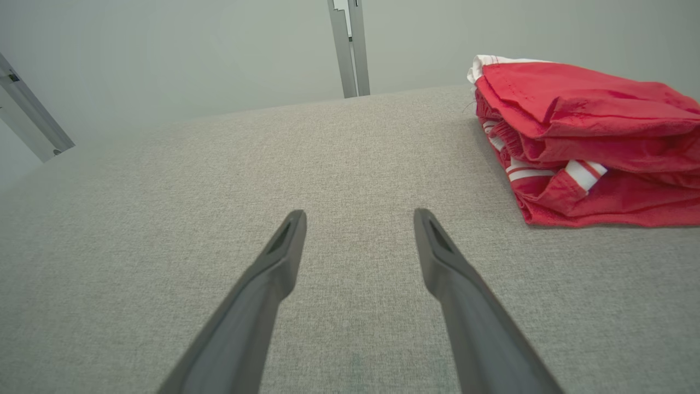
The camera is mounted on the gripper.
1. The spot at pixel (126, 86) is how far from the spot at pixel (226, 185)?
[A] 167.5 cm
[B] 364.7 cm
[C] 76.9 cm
[C] 76.9 cm
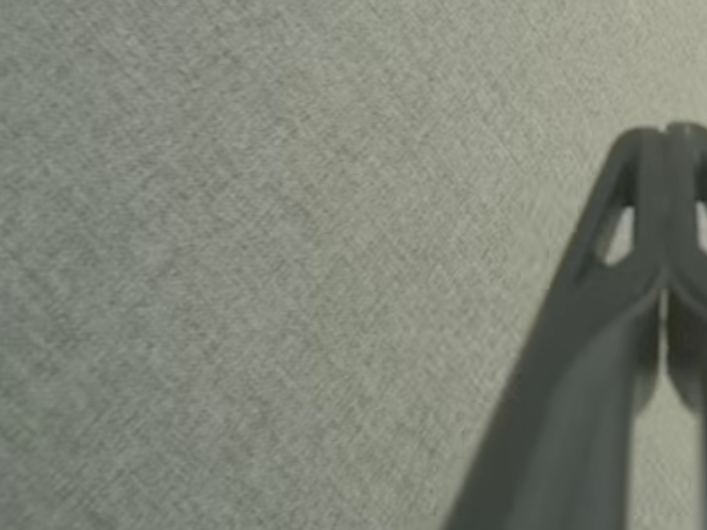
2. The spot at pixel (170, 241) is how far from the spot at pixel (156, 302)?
1.1 cm.
